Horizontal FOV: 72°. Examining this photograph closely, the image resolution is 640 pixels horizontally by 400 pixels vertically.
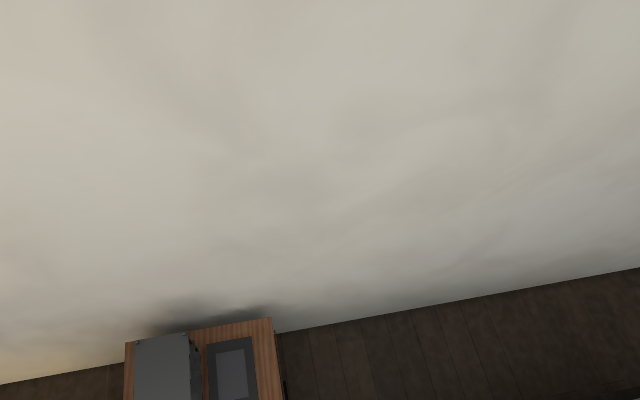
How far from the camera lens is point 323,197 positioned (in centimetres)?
111.8

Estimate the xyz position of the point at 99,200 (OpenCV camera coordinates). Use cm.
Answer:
(-47.8, 0.1, 94.6)

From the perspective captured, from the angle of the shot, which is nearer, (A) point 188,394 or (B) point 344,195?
(B) point 344,195

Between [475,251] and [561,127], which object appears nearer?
[561,127]

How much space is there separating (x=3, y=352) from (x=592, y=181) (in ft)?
6.893

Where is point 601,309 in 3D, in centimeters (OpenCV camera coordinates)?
(144.0, 56.0, 223.4)

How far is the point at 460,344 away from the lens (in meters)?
2.101

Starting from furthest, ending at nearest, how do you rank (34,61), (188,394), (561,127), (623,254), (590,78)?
1. (623,254)
2. (188,394)
3. (561,127)
4. (590,78)
5. (34,61)

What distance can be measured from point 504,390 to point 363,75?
5.921ft

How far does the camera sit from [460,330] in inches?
84.16

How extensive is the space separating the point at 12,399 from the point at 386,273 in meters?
1.689

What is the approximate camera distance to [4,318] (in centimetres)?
135.1

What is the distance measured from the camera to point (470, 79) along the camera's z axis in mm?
854

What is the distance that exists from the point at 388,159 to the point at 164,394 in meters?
0.924

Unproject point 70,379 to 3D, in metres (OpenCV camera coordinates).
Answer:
(-1.102, 0.793, 1.929)

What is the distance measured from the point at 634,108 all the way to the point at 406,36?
694 millimetres

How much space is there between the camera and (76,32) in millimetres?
614

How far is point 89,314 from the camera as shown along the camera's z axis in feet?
4.767

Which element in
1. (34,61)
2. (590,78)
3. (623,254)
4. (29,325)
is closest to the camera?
(34,61)

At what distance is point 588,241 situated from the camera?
1.834m

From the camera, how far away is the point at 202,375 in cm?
150.0

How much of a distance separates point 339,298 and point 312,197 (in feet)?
2.735
